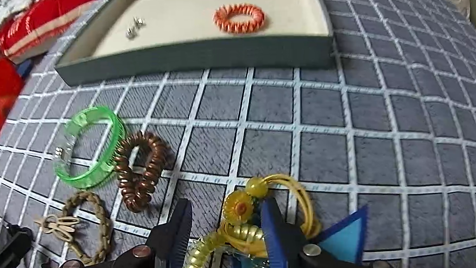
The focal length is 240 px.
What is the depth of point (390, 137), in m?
0.147
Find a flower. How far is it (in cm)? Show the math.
Position in the image: (238, 203)
Endpoints: (226, 219), (249, 195)
Apparent size = √((249 - 226)² + (219 - 195)²) = 33 px
Actual size ≈ 1.8 cm
Distance = focal length · actual size / apparent size = 240 · 1.8 / 33 = 13.1 cm
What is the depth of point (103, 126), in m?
0.198
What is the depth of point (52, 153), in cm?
19.5
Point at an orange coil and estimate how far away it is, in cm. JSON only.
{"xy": [221, 17], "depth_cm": 23.1}
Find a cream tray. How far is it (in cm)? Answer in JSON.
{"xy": [187, 29], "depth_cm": 24.7}
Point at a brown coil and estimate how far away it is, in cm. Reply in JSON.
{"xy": [133, 195], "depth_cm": 14.9}
